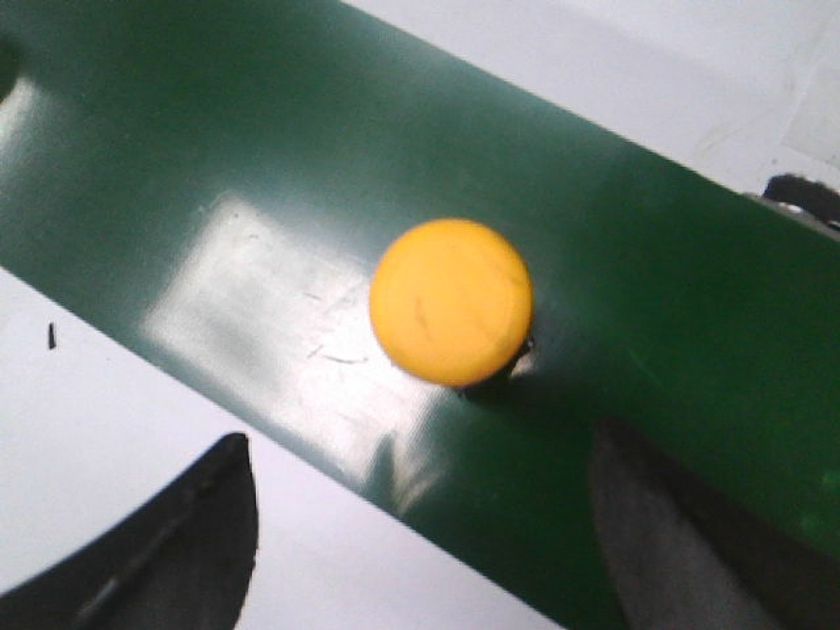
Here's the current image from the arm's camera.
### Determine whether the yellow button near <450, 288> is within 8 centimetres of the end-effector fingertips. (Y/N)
Y

